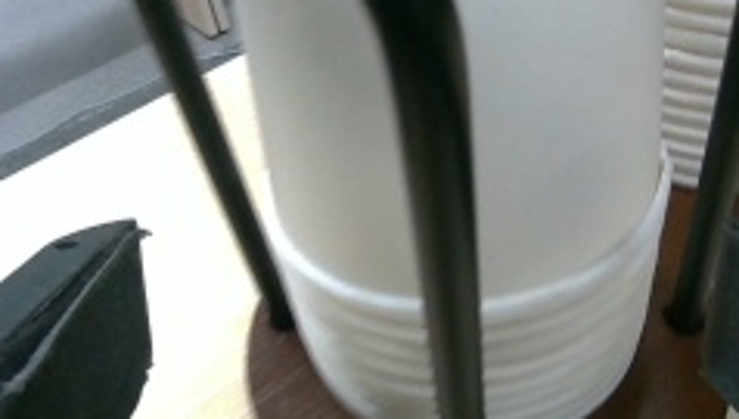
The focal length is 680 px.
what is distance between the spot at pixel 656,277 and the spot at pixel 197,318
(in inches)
I get 4.5 in.
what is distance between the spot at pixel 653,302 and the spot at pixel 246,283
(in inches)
I get 4.1 in.
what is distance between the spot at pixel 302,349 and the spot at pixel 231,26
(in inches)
I get 68.0 in.
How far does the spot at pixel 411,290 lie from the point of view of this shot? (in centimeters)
Looks like 10.0 cm.
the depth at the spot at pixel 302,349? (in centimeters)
15.2 cm or so.
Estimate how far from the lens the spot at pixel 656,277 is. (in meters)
I'd say 0.151 m.
